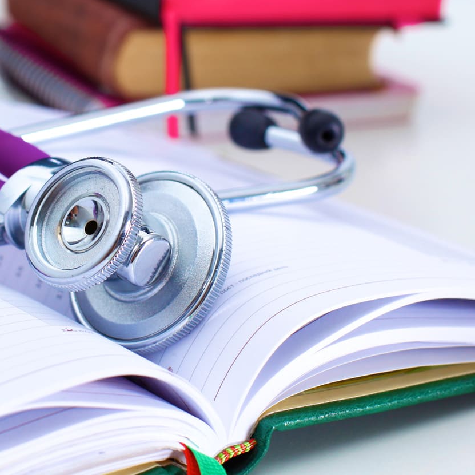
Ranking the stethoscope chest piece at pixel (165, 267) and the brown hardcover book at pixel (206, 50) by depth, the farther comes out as the brown hardcover book.
